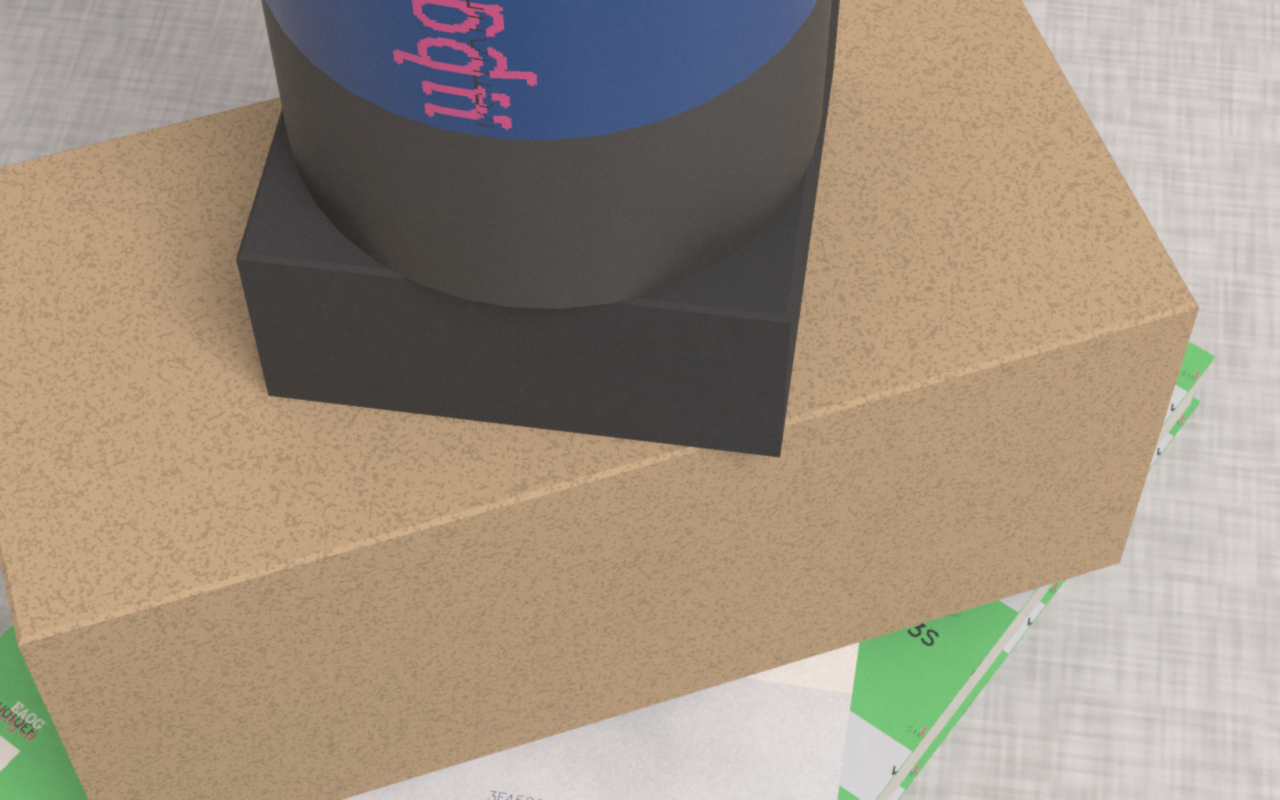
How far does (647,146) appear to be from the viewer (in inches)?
13.59

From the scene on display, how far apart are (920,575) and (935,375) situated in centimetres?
6.8

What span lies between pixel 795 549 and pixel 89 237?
139mm

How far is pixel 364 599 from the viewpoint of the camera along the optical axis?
16.12 inches

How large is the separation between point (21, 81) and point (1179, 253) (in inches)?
11.50

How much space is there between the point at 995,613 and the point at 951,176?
0.359ft

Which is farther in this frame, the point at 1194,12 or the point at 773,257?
the point at 1194,12

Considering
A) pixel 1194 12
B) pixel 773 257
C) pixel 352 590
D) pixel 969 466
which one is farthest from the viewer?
pixel 1194 12

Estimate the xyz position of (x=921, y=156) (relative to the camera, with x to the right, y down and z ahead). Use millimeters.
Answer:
(51, -44, 441)

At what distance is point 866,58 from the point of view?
1.490 ft

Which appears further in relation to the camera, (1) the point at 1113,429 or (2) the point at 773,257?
(1) the point at 1113,429

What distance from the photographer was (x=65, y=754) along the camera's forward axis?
48.8cm

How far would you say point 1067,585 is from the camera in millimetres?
530

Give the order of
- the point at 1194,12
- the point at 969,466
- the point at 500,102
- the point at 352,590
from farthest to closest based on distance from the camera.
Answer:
the point at 1194,12, the point at 969,466, the point at 352,590, the point at 500,102

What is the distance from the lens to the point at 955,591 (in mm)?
481

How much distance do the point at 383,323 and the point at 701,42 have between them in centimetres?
8.3

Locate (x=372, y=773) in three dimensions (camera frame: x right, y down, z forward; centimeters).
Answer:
(-5.1, 7.1, 46.2)

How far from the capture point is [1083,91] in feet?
2.002

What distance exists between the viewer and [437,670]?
0.438 m

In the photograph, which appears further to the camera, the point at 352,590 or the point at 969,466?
the point at 969,466

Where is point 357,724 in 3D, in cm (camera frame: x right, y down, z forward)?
(-5.2, 6.0, 44.4)

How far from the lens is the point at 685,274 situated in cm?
37.5
